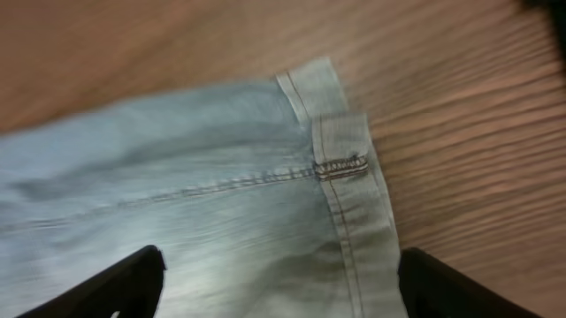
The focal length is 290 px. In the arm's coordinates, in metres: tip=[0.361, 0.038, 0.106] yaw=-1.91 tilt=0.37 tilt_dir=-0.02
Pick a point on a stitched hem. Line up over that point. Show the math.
Stitched hem: pixel (349, 168)
Spot straight below the gripper: (300, 194)
Error right in the image ≈ 0.034 m
Error up in the image ≈ 0.020 m
Image right, in the arm's axes = (cos(yaw), sin(yaw)) = (cos(-1.91), sin(-1.91)) = (-0.333, -0.943)
Image up, in the arm's axes = (-sin(yaw), cos(yaw)) = (0.943, -0.333)
Move = error right × image right + error up × image up = 0.034 × (-0.333, -0.943) + 0.020 × (0.943, -0.333) = (0.008, -0.039) m
Goal = tip + move = (0.361, 0.038) + (0.008, -0.039) = (0.369, -0.001) m
Distance to move = √(0.008² + (-0.039)²) = 0.040 m
Lined up before the move (within 0.02 m)? 0.040 ≥ 0.02, so no
